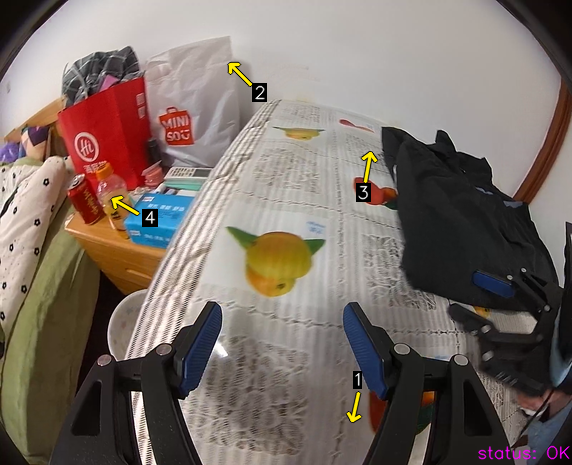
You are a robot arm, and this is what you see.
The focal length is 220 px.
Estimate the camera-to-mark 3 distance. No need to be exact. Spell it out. Thirty-two centimetres
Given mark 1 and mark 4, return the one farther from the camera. Mark 4
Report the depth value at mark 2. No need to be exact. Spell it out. Thirty-four centimetres
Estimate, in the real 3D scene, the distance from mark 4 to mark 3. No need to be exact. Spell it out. Forty-five centimetres
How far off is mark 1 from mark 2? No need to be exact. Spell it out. Fifty-nine centimetres
